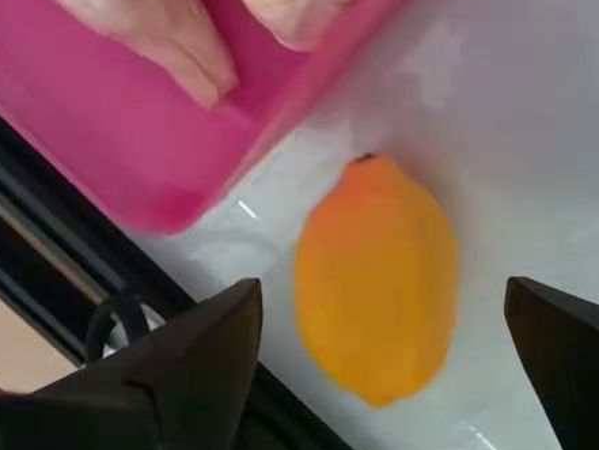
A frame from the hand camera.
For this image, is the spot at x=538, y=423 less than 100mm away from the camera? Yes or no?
No.
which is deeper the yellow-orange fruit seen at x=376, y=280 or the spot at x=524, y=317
The yellow-orange fruit seen at x=376, y=280.
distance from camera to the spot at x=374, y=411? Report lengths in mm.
Roughly 199mm.
